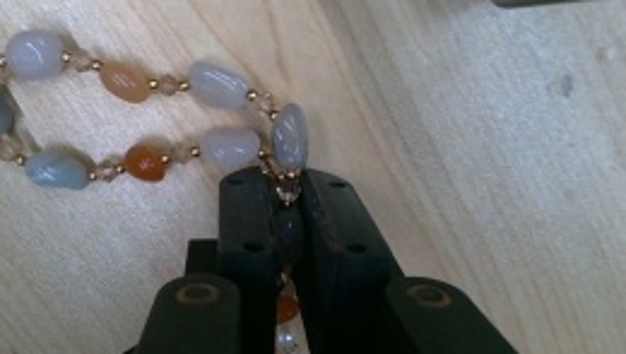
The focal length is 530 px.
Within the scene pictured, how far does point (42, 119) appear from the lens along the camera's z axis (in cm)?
10.2

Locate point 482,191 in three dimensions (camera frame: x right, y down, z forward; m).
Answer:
(0.035, 0.003, 0.117)

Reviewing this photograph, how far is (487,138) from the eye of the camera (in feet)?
0.376

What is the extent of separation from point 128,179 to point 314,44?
47mm

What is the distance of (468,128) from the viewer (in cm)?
11.3

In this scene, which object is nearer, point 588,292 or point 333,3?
point 333,3

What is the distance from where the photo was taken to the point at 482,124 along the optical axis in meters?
0.114

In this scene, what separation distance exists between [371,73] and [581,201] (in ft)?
0.175

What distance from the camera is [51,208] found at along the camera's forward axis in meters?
0.106

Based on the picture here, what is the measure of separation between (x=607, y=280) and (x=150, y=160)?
10.4 cm

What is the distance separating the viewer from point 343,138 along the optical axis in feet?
0.363

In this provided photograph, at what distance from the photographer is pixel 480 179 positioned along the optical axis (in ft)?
0.382

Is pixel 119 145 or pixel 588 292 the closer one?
pixel 119 145

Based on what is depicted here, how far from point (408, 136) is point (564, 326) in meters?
0.059

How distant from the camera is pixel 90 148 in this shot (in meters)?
0.105

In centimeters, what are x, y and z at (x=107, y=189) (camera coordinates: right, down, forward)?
(-4.4, 0.3, 10.7)

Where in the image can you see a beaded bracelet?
[126, 124]
